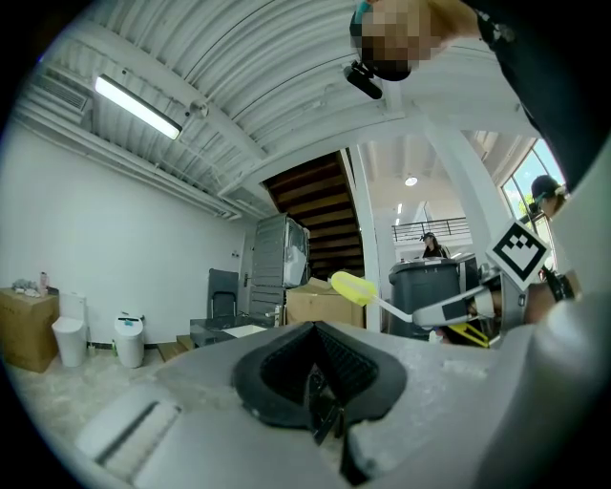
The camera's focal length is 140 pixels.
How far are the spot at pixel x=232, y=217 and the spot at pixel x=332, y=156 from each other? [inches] 91.3 inches.
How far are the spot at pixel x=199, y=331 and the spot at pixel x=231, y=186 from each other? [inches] 81.1 inches.
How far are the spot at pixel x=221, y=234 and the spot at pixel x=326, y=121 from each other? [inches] 108.8 inches.
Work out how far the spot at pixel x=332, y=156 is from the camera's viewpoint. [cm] 172.5 centimeters.
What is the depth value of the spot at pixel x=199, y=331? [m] 0.767 meters.
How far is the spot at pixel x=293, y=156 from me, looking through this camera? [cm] 157.0 centimeters.
